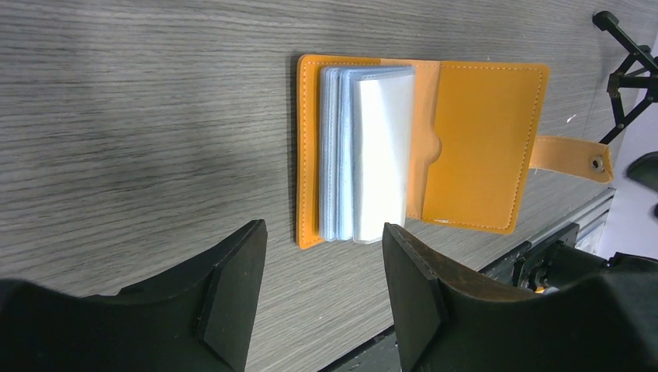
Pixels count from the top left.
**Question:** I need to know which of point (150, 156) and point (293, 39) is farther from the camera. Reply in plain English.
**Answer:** I think point (293, 39).

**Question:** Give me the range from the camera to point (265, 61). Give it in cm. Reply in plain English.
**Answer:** About 15.3 cm.

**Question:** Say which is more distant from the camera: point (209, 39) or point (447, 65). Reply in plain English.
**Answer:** Looks like point (447, 65).

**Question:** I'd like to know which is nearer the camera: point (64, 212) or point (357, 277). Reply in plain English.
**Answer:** I'd say point (64, 212).

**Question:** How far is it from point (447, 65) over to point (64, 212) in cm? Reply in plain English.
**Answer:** 21.0 cm

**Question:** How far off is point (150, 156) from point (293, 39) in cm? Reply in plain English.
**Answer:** Roughly 8.3 cm.

